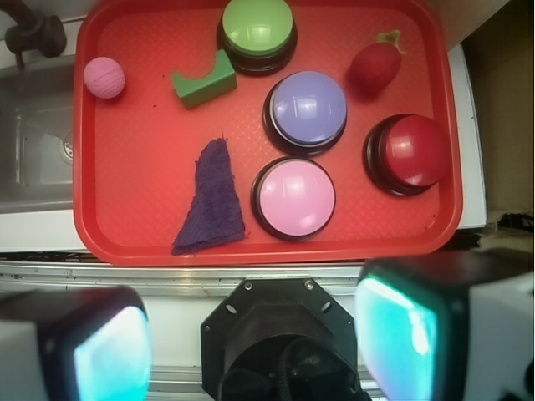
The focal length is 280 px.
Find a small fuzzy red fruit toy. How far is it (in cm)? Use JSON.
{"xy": [373, 67], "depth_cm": 25.7}
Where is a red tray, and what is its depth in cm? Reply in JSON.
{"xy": [142, 183], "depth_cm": 29.5}
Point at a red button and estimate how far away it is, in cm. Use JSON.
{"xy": [410, 153], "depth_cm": 26.2}
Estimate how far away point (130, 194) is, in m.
0.295
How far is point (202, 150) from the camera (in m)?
0.292
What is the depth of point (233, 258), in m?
0.283
